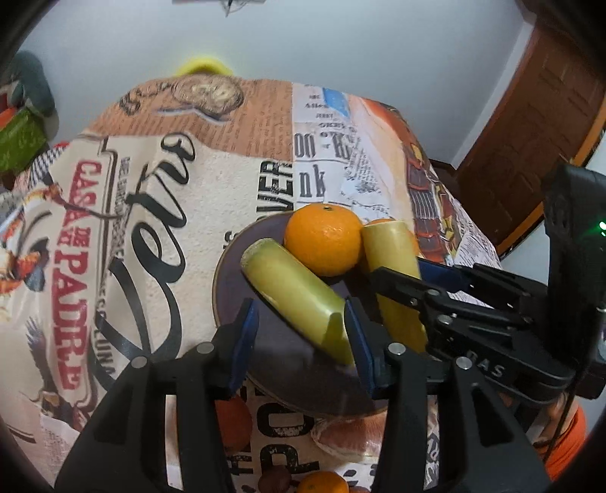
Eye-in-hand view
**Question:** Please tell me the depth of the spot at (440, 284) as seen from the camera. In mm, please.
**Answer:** 151 mm

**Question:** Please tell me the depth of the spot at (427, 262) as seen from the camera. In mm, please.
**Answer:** 159 mm

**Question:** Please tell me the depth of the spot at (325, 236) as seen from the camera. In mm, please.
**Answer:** 169 mm

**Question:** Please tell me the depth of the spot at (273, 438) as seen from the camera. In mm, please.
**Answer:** 116 mm

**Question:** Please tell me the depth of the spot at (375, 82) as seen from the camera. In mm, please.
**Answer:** 1054 mm

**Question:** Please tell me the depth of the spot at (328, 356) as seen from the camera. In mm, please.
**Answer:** 152 mm

